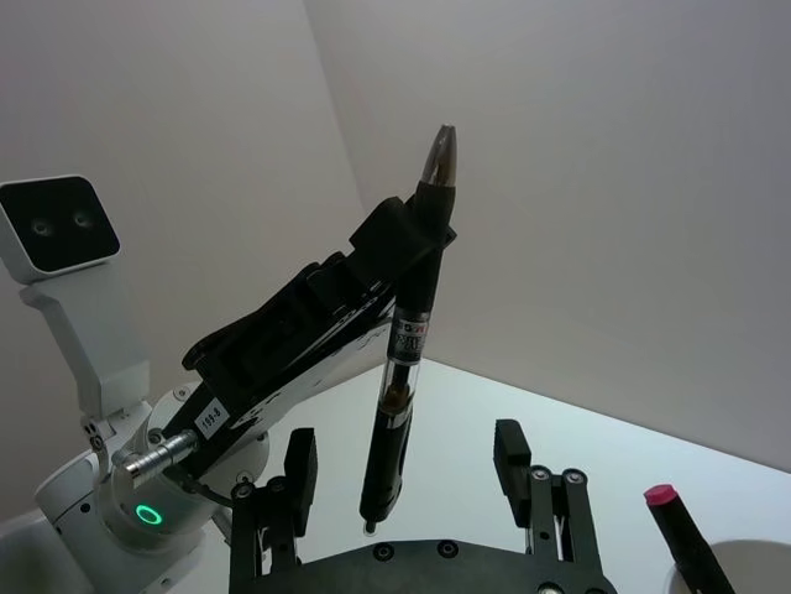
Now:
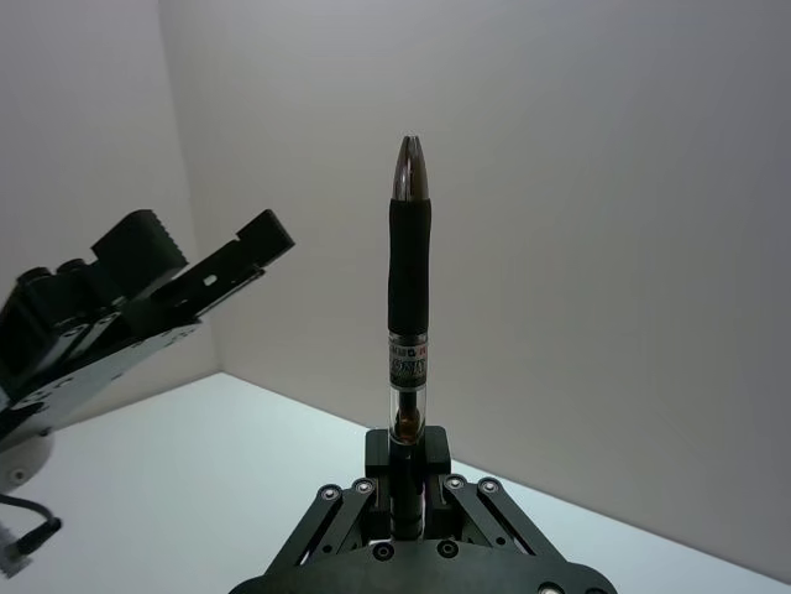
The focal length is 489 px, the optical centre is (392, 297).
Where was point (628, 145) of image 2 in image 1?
out of view
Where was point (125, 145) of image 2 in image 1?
[297, 151]
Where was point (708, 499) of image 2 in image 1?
out of view
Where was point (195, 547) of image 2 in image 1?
[409, 532]
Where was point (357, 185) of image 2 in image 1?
[531, 140]
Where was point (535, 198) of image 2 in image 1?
[783, 103]
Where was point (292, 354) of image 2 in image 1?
[478, 333]
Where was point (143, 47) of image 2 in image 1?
[301, 54]
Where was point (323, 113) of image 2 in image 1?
[482, 70]
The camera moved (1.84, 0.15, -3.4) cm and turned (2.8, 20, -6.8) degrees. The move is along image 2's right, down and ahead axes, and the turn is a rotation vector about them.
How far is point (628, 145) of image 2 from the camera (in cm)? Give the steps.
Match in image 1: out of view, so can't triangulate
Depth by eye ~ 37.5 cm
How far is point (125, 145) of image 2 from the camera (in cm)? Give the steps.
Match in image 1: (297, 151)
Lens distortion: small
With the camera's turn undone = (297, 151) rotated by (-2.8, -20, 6.8) degrees = (122, 137)
Disparity in y = 137 - 145 = -8 px, too small to triangulate
Depth by eye ~ 70.0 cm
